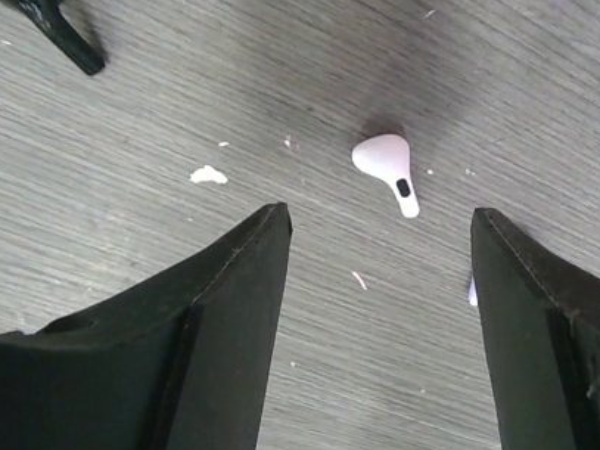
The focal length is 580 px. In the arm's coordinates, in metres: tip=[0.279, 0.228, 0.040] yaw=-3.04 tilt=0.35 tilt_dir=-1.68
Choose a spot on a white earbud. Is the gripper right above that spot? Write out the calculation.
White earbud: at (384, 155)
Going straight down, the gripper lands at: (374, 177)
Error right in the picture ≈ 0.003 m
Error up in the picture ≈ 0.006 m
Picture right, in the arm's axes = (cos(yaw), sin(yaw)) = (cos(-3.04), sin(-3.04)) = (-0.995, -0.101)
Picture up, in the arm's axes = (-sin(yaw), cos(yaw)) = (0.101, -0.995)
Move = error right · picture right + error up · picture up = 0.003 · (-0.995, -0.101) + 0.006 · (0.101, -0.995) = (-0.002, -0.006) m
Goal = tip + move = (0.279, 0.228) + (-0.002, -0.006) = (0.277, 0.222) m
Length of the move = √((-0.002)² + (-0.006)²) = 0.006 m
Lined up (within 0.02 m)? 0.006 < 0.02, so yes
